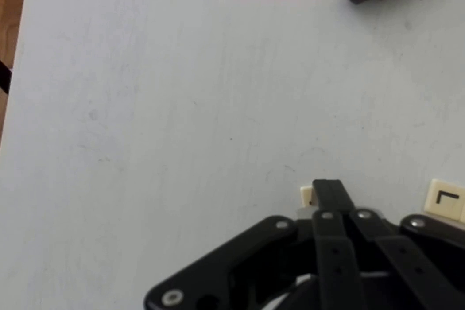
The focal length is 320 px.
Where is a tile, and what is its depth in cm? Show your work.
Pixel: (447, 194)
Opposite edges: (427, 194), (463, 204)
Size in pixels = sqrt((463 - 427)^2 + (204 - 194)^2) = 37 px
Actual size: about 2.0 cm
Depth = focal length * actual size / size in pixels = 320 * 2.0 / 37 = 17.3 cm
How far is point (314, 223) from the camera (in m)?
0.123
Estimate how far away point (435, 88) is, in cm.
18.0
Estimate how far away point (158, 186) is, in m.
0.178
